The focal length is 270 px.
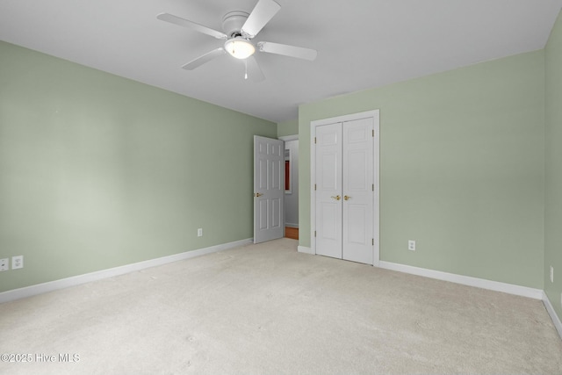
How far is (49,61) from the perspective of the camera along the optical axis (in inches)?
111

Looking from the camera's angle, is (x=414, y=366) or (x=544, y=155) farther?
(x=544, y=155)

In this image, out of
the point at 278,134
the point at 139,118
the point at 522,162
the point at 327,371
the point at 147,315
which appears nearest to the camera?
the point at 327,371

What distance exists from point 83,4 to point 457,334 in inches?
144

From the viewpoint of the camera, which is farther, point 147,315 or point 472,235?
point 472,235

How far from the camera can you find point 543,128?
8.59 feet

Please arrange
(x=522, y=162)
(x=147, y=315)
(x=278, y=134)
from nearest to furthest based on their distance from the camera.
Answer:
1. (x=147, y=315)
2. (x=522, y=162)
3. (x=278, y=134)

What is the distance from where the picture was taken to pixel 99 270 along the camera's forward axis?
3180mm

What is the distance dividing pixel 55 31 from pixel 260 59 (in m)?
1.81

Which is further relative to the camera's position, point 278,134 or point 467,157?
point 278,134

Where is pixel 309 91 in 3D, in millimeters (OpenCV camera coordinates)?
(402, -1349, 3850)

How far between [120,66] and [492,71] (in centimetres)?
402

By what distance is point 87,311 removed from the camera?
7.77 ft

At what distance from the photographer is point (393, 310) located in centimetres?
239

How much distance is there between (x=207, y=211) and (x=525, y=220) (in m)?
3.99

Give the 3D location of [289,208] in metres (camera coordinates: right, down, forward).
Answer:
(0.22, 0.55, 7.12)

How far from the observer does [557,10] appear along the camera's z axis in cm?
206

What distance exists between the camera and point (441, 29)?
2.31 meters

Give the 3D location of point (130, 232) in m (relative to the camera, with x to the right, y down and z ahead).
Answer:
(-1.91, 0.57, 3.47)

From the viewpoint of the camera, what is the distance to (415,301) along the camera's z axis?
2574mm

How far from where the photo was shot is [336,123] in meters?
4.07

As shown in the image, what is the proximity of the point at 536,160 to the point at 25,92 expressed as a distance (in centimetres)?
503

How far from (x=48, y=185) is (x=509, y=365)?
411 cm
